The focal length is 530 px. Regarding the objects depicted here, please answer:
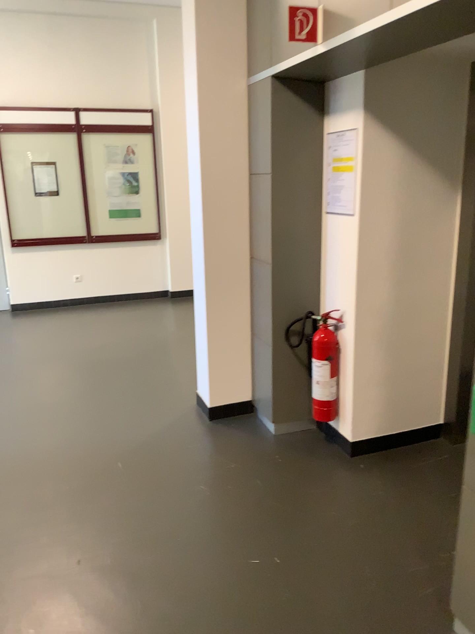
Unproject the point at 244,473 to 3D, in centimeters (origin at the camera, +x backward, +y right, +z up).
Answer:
(-291, 5, -90)

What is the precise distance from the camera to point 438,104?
108 inches

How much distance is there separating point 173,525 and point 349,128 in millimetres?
2149

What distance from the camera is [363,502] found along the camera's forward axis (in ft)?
8.57

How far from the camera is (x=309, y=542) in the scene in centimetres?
234

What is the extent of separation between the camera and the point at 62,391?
159 inches

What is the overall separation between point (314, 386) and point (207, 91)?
1.82 meters

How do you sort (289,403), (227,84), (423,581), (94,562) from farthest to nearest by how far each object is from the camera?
(289,403) → (227,84) → (94,562) → (423,581)

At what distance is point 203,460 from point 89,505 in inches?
27.1

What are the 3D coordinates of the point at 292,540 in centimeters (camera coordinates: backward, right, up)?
(-236, 25, -103)

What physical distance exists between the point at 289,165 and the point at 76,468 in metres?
2.07

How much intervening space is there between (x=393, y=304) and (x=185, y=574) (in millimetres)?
1732

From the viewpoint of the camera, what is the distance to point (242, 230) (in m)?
3.28

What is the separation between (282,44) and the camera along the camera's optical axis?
2473 mm

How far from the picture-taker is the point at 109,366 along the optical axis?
4.53 metres

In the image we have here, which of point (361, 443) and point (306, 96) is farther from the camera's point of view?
point (361, 443)

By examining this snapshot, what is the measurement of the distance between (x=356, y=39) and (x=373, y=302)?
1.33 m

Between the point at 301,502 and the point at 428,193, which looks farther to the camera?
the point at 428,193

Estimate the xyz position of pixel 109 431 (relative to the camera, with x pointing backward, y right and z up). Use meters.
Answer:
(-3.39, -0.82, -0.78)

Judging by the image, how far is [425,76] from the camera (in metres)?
2.66

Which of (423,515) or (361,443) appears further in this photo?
(361,443)

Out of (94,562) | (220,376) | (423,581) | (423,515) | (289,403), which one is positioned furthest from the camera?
(220,376)

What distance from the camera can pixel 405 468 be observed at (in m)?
2.91
